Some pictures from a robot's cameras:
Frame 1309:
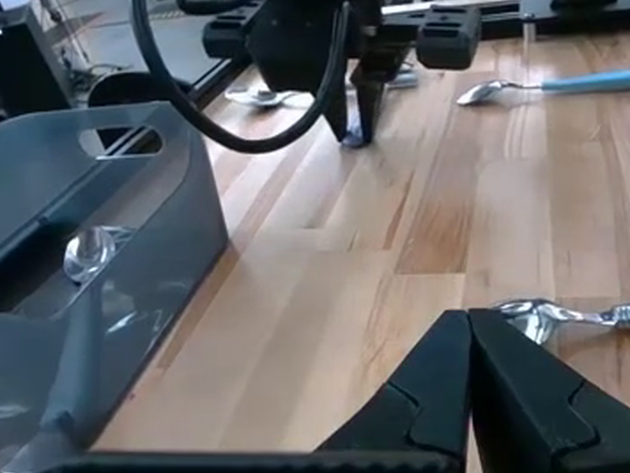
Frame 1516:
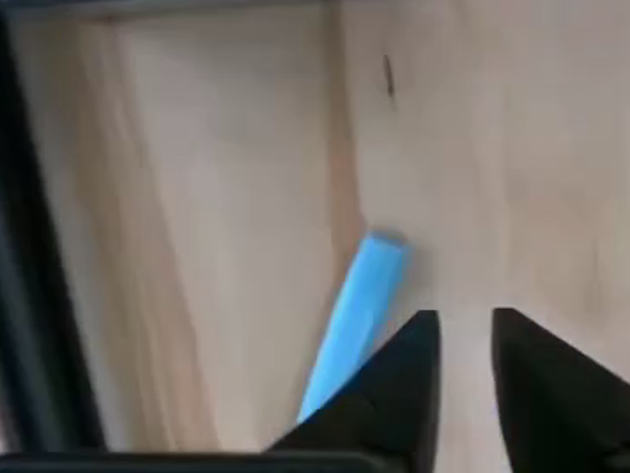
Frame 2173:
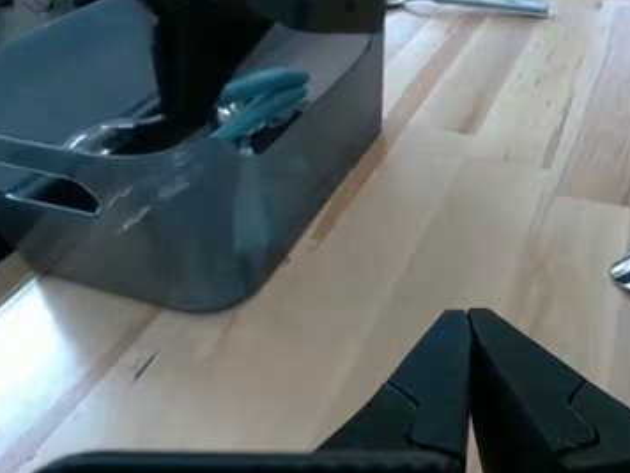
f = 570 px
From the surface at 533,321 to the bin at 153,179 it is 5.8 inches.
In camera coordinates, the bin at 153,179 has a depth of 7.8 inches.
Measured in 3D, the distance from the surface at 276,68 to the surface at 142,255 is 7.3 inches.
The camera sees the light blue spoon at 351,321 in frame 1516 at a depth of 7.0 inches.
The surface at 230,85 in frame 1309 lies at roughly 24.4 inches from the camera.
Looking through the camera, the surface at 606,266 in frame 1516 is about 6.4 inches away.
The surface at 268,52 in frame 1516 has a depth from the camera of 6.5 inches.
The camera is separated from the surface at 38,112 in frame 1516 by 7.1 inches.
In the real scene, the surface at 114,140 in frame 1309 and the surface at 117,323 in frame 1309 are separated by 5.9 inches, point to point.
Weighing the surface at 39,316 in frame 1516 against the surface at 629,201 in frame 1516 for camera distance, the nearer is the surface at 629,201 in frame 1516.
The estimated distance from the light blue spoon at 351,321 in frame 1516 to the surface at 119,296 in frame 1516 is 2.9 inches.
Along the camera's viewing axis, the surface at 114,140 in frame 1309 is 14.9 inches out.
